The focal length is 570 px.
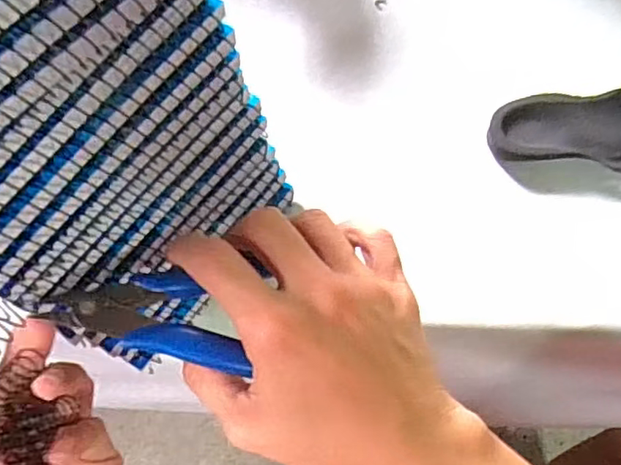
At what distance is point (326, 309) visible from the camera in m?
0.202

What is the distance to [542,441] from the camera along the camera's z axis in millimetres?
988

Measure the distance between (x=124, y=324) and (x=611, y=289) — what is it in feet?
0.831

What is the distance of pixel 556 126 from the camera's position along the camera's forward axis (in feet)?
1.121

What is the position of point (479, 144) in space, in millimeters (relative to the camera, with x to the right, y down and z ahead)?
(104, -54, 348)

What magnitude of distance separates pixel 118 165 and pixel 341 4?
24.4 cm

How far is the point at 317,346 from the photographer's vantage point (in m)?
0.198

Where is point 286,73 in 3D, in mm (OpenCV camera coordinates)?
(-12, -100, 389)

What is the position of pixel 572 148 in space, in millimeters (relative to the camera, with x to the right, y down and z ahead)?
(159, -51, 336)

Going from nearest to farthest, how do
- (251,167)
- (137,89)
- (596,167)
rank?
(137,89)
(251,167)
(596,167)

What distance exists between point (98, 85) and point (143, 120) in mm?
22

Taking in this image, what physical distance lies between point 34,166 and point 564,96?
0.948 feet

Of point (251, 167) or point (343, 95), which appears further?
point (343, 95)

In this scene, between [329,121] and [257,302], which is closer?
[257,302]

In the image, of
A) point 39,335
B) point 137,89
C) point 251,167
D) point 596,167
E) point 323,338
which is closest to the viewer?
point 323,338

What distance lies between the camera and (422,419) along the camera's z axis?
8.03 inches

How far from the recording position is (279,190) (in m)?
0.336

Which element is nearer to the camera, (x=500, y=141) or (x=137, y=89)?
(x=137, y=89)

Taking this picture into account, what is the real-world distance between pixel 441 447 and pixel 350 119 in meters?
0.228

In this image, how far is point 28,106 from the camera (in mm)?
184

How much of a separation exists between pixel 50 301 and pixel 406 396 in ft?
0.467

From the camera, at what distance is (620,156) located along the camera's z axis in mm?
330

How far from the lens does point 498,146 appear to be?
342 mm
